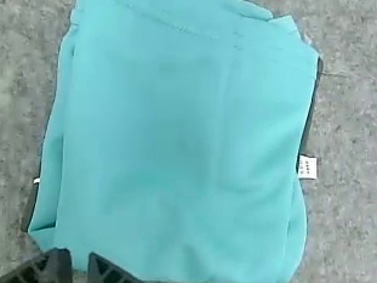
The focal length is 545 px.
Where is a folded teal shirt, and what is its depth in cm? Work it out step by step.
Position in the image: (183, 118)
Edges: (54, 105), (299, 146)
Apparent size = sqrt((299 - 54)**2 + (146 - 105)**2) = 248 px
Physical size ~ 14.1 cm
Distance = focal length * physical size / apparent size = 545 * 14.1 / 248 = 31.0 cm
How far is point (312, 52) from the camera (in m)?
0.32
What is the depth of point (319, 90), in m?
0.38
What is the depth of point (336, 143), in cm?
37.8
